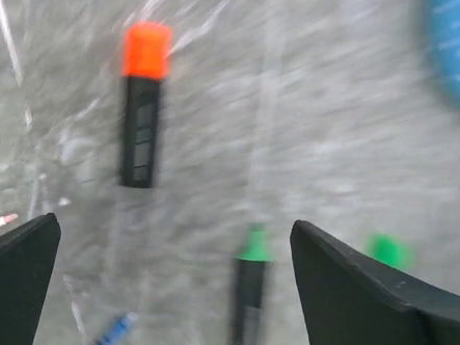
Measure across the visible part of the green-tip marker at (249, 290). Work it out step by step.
True size ≈ 2.1 cm
Edge pixels: (234, 290), (263, 291)
Apparent size = sqrt((263 - 234)^2 + (291 - 290)^2) = 29 px
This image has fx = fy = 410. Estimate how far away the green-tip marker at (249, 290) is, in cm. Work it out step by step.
Distance = focal length * true size / apparent size = 410 * 2.1 / 29 = 29.7 cm
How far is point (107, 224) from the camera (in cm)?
26.8
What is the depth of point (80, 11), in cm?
26.3
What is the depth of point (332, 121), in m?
0.351
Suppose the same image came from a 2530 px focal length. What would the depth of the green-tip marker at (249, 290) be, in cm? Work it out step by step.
Distance = focal length * true size / apparent size = 2530 * 2.1 / 29 = 183.2 cm
